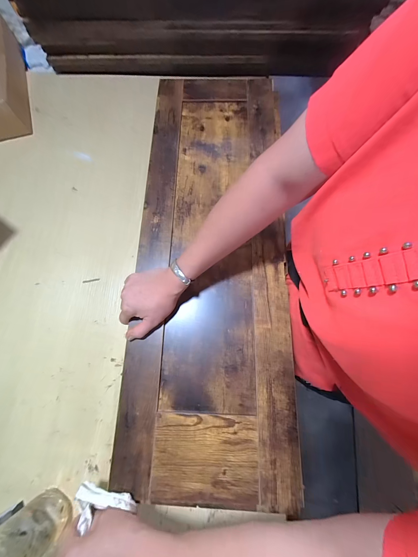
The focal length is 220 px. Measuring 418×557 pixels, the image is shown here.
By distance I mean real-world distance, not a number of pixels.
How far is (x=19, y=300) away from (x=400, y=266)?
2.061 ft

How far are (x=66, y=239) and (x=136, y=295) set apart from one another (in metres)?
0.29

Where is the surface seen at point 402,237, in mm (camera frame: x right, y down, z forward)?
(151, -32, 175)

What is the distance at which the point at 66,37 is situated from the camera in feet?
1.85

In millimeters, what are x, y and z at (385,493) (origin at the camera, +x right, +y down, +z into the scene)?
(451, 549, 571)

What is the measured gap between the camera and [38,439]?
1.332 ft

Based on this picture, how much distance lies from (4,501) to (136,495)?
0.869ft

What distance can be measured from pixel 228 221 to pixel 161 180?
25.3 centimetres

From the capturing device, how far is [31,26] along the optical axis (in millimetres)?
542

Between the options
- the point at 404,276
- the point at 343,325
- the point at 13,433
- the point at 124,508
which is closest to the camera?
the point at 404,276

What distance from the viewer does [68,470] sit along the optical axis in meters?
0.39

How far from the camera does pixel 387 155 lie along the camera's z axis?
0.581 ft

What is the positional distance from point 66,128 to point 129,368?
0.67m

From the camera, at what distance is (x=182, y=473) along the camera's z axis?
1.058 feet

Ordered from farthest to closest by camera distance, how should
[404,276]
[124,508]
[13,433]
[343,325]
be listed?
[13,433] > [124,508] > [343,325] > [404,276]

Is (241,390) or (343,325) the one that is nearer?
(343,325)

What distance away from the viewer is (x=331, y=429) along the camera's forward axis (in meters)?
1.18

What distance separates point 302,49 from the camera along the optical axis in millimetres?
577

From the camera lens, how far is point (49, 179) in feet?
1.90

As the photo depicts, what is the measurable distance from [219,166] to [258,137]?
0.12 metres

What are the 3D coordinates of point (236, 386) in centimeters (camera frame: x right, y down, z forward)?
(4.4, 17.3, 35.9)

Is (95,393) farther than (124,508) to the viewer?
Yes

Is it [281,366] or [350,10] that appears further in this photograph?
[350,10]
